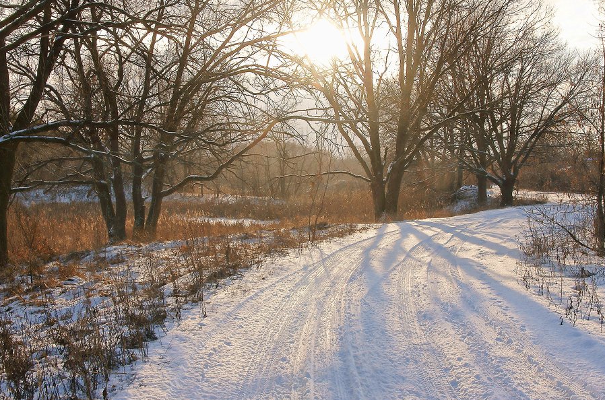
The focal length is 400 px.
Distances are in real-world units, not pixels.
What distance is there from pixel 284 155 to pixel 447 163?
22698 millimetres

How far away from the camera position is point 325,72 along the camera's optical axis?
920cm

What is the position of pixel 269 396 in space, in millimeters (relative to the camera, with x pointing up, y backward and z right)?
(-1507, -2981, -256)

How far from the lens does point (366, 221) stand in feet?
55.5

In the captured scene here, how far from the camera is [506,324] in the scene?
426 centimetres

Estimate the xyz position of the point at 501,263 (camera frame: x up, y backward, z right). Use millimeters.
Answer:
(-1142, -7028, 3543)

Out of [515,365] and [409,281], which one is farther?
[409,281]

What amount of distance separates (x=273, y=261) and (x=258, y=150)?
18.9 feet

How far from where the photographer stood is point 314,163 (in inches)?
1038

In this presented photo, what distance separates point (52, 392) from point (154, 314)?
1.57m

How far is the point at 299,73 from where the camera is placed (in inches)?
342

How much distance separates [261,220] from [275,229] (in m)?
7.37

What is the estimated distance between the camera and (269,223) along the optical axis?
17157 mm

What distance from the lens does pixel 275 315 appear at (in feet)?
15.1

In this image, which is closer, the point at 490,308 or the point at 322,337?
the point at 322,337

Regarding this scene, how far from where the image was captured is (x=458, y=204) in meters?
28.5

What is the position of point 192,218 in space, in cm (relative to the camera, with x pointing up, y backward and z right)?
(-80, -1670, -466)

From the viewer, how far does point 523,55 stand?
21.6 metres

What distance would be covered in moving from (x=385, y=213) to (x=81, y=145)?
1340 cm

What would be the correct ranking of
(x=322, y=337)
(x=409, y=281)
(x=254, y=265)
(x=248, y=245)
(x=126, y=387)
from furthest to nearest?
(x=248, y=245), (x=254, y=265), (x=409, y=281), (x=322, y=337), (x=126, y=387)

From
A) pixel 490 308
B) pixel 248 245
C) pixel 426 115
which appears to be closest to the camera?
pixel 490 308

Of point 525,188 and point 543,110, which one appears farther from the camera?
point 525,188

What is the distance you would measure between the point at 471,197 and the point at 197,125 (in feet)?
79.3
